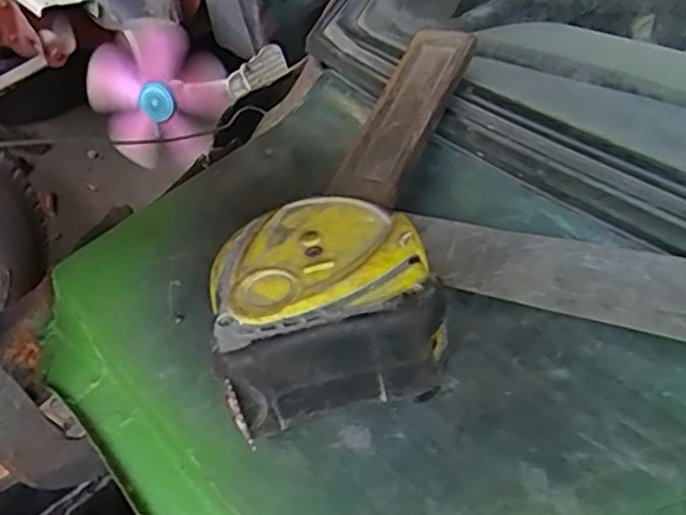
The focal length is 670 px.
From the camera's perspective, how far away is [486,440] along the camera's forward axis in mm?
184

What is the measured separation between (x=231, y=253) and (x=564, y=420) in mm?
106

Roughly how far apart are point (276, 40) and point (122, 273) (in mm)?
1221

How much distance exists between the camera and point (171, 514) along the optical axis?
214 mm

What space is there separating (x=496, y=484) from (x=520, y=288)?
62 mm

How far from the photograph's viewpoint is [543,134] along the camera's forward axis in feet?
0.799

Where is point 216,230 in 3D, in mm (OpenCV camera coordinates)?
(-52, -11, 274)

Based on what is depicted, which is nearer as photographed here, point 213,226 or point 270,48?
point 213,226

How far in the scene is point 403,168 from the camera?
25.4cm

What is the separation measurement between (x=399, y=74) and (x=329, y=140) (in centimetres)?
4.7

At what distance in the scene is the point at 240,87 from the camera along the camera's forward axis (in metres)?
1.396

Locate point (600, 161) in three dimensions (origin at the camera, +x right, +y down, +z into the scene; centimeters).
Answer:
(8.7, -3.2, 22.8)

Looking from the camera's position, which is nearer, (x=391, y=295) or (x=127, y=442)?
(x=391, y=295)

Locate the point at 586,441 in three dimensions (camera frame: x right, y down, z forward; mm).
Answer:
(65, 49, 179)

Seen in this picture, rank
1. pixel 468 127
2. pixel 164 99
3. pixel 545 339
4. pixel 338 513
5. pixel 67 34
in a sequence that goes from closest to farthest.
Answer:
pixel 338 513, pixel 545 339, pixel 468 127, pixel 164 99, pixel 67 34

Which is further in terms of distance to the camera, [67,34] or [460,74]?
[67,34]

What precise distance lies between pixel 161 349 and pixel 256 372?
6.8 cm

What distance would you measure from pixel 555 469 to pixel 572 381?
2.9cm

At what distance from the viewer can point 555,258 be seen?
21.2 cm

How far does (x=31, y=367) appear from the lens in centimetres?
28.0

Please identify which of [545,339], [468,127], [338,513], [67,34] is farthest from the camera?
[67,34]

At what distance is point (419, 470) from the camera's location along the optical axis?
18.1 cm

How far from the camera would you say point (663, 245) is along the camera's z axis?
0.203 m
